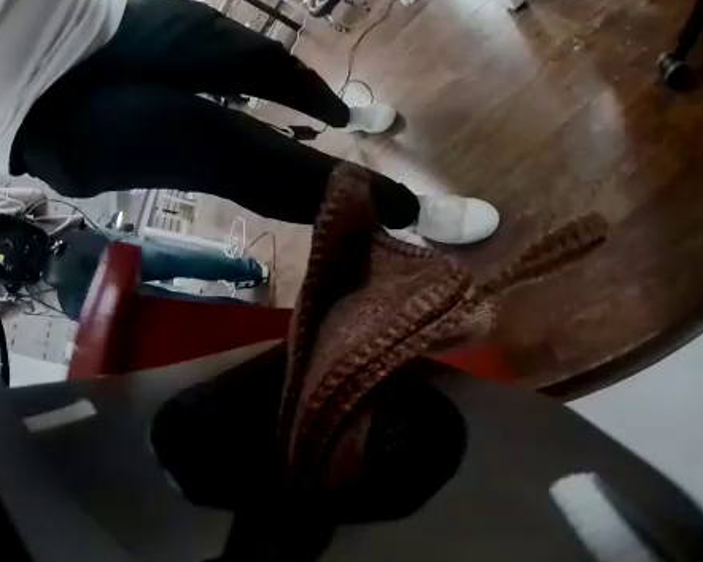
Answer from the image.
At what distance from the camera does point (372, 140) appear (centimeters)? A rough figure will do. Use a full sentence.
The z-distance from the camera to point (372, 140) is 68 centimeters.
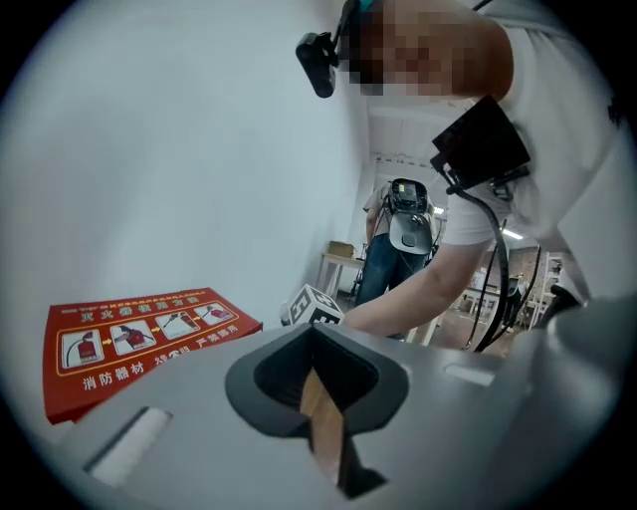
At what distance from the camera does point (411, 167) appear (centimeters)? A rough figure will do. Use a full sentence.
The z-distance from the camera to point (411, 167) is 226 centimeters.
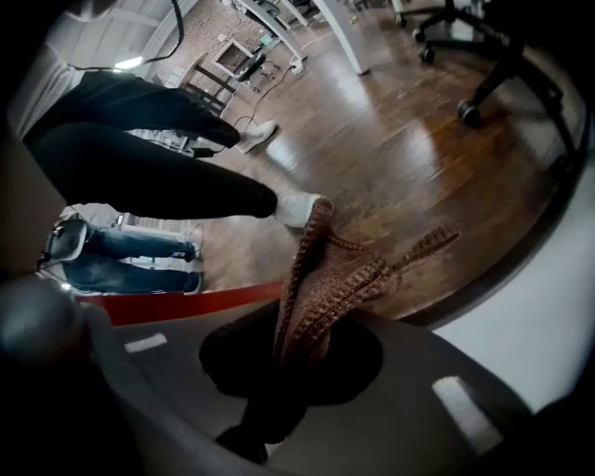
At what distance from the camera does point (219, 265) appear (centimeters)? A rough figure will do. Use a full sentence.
The z-distance from the camera to point (219, 265) is 69 centimeters.
